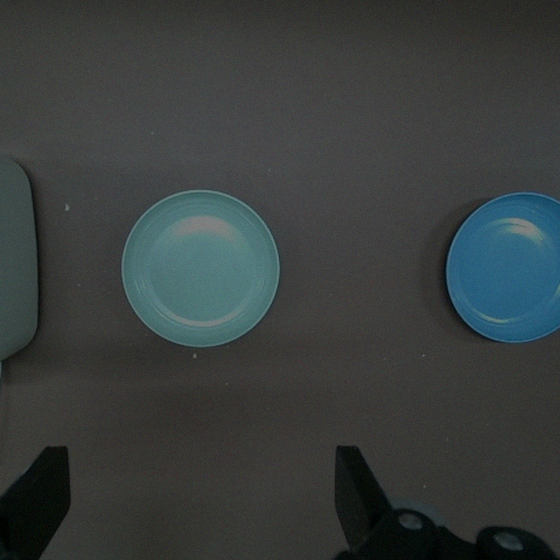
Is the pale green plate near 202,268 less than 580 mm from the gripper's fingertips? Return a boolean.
true
